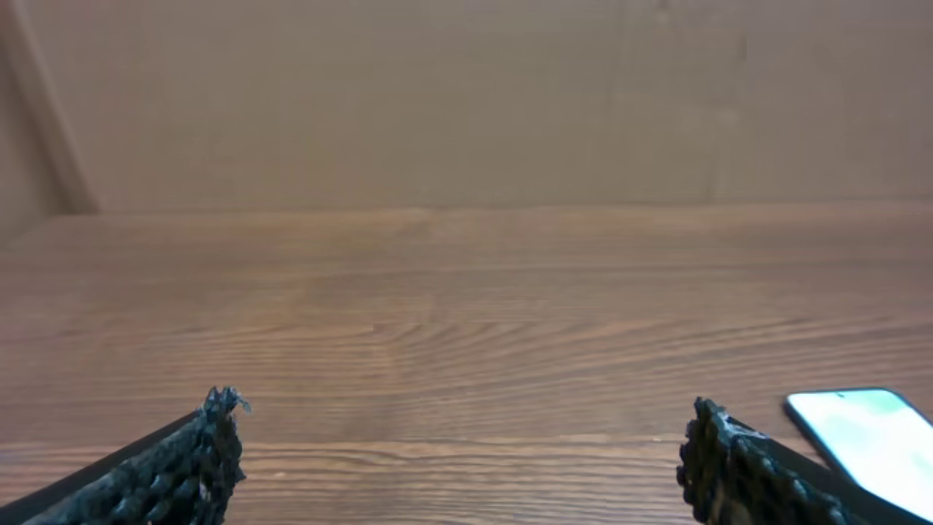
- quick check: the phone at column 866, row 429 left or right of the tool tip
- Right.
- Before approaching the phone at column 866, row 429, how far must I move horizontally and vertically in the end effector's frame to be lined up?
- It's 247 millimeters to the right and 148 millimeters down.
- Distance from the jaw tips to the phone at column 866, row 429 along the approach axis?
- Around 145 millimeters to go.
